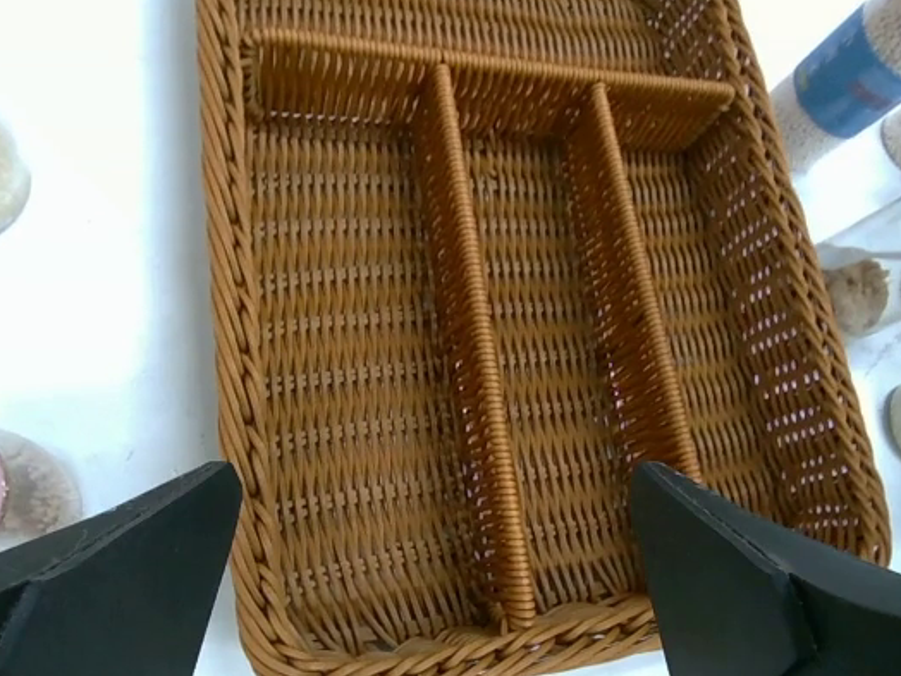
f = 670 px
left or right from the gripper to the wicker tray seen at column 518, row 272	right
the wicker tray depth estimate	13.9 inches
